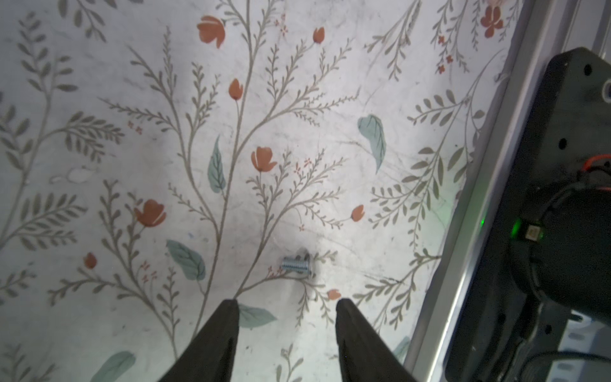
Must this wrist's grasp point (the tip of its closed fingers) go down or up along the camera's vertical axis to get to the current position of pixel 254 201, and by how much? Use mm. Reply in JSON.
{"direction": "up", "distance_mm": 45}

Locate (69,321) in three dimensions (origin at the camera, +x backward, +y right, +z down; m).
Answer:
(-0.095, -0.099, 0.054)

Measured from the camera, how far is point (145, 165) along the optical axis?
3.71 inches

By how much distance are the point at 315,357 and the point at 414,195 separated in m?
0.103

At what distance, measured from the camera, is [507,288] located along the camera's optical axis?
0.413 feet

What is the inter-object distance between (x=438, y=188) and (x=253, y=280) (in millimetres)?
116

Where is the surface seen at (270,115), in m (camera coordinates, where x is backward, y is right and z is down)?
(-0.104, -0.011, -0.034)

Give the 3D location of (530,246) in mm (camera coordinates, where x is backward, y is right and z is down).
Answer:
(-122, 136, 30)

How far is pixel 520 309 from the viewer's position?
0.413ft

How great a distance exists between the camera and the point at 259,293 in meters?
0.111

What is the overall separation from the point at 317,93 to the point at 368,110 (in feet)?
0.096

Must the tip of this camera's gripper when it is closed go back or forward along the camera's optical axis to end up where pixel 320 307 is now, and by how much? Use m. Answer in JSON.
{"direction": "forward", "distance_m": 0.024}

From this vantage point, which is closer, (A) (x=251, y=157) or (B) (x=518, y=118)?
(A) (x=251, y=157)

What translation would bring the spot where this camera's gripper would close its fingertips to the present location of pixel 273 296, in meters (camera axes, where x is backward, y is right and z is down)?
(-0.018, -0.010, 0.002)

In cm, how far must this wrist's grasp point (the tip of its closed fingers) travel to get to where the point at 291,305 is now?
2.1

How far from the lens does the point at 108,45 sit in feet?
0.286

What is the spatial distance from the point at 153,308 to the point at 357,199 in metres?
0.112

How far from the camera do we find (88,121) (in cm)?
8.9

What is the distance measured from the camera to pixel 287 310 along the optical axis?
115mm

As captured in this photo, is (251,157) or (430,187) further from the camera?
(430,187)

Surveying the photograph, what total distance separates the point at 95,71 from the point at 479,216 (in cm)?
20.2

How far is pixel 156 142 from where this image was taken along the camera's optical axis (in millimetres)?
94

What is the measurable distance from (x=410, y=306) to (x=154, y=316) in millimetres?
139

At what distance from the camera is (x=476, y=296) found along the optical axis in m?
0.130

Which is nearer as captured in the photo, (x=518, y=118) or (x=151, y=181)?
(x=151, y=181)
